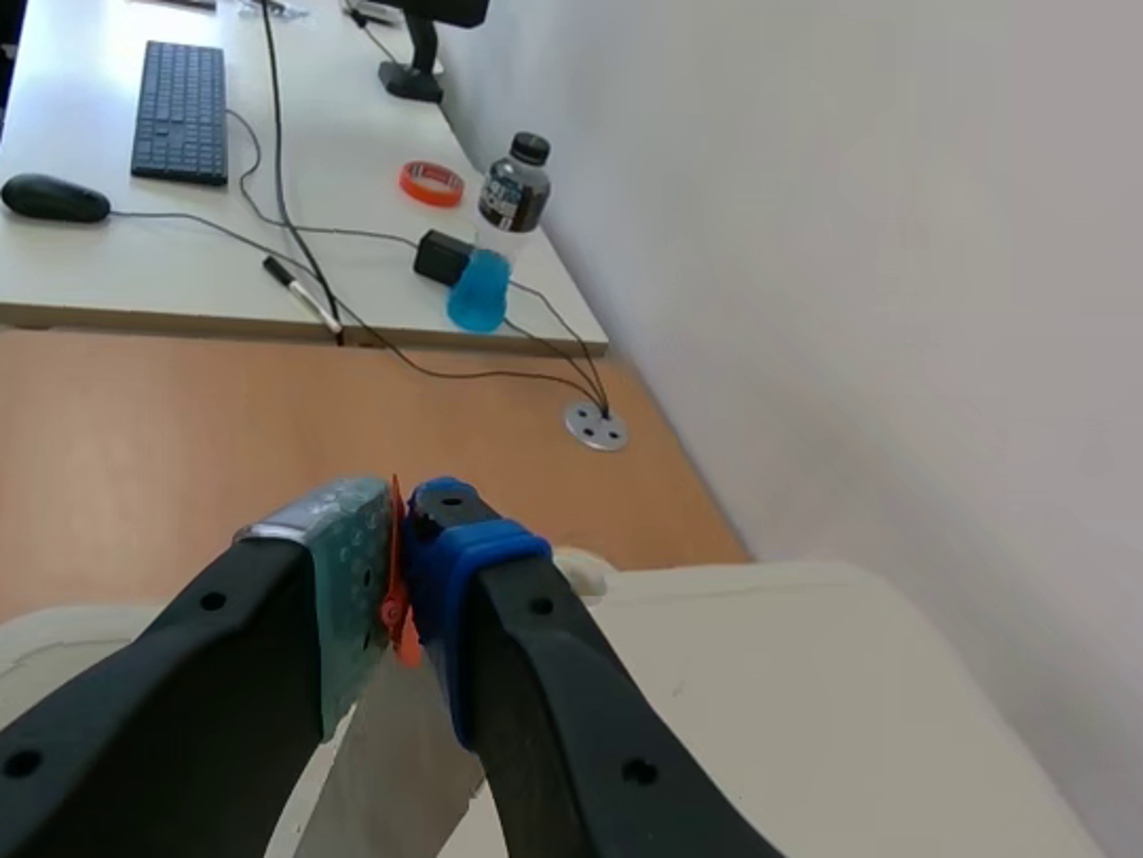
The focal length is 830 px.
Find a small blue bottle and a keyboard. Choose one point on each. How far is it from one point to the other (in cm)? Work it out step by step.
Small blue bottle: pixel (518, 189), depth ≈ 83.3 cm
Keyboard: pixel (180, 119), depth ≈ 107.5 cm
Offset in the image plane ≈ 46.9 cm
Depth offset = 107.5 − 83.3 = 24.2 cm
Total distance = √(offset in the image plane² + depth offset²) = √(46.9² + 24.2²) = 52.8 cm
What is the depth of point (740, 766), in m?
0.394
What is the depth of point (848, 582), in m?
0.507
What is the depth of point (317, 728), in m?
0.107
